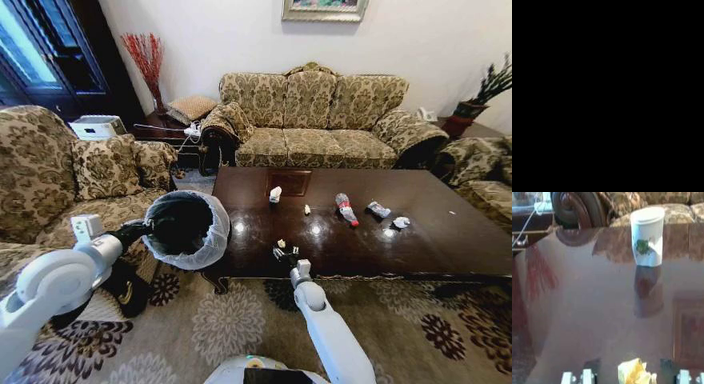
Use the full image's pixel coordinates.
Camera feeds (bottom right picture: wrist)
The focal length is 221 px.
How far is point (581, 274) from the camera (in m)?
0.46
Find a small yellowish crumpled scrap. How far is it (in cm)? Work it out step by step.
Pixel: (634, 375)
Edge pixels: (618, 375), (652, 375)
Size in the image = 652 - 618 = 34 px
Real size ≈ 3.1 cm
Depth = focal length × real size / size in the image = 221 × 3.1 / 34 = 20.2 cm
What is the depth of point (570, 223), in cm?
131.6
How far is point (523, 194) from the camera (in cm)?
206.4
